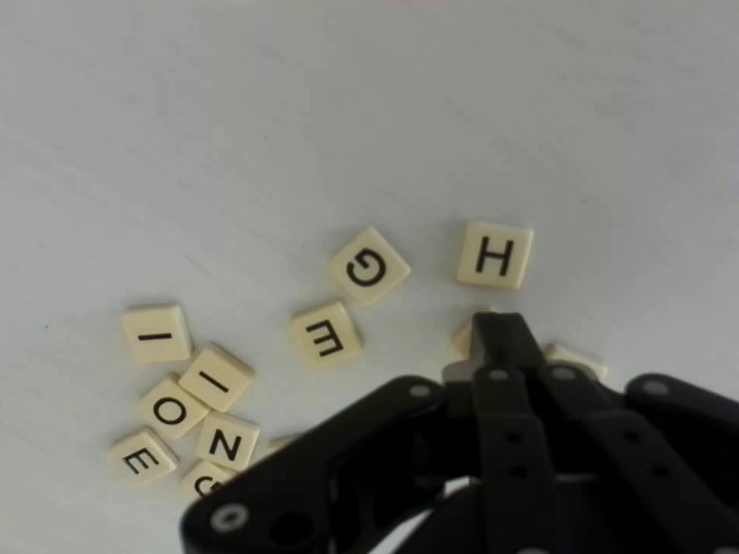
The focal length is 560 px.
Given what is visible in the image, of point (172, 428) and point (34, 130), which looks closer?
point (34, 130)

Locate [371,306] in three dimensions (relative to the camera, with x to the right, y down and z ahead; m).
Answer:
(0.001, 0.009, 0.175)

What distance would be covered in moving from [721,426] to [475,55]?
0.337ft

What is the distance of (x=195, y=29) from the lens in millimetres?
150

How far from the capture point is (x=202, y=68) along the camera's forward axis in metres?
0.154

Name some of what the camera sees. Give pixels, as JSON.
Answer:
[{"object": "block", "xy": [464, 338]}]

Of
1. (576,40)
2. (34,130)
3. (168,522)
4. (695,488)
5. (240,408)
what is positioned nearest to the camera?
(695,488)

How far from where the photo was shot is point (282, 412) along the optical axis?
7.61 inches

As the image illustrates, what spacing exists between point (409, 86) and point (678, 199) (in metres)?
0.080

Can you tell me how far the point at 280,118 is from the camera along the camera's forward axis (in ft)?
0.513

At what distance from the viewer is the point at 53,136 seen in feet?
0.544

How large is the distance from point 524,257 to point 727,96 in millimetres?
66

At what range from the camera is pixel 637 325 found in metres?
0.168

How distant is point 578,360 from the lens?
174 mm

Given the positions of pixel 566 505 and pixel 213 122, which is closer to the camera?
pixel 566 505

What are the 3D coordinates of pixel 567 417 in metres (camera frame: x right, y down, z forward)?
(0.039, 0.028, 0.109)

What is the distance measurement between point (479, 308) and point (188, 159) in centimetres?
9.5

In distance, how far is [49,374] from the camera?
0.648 ft
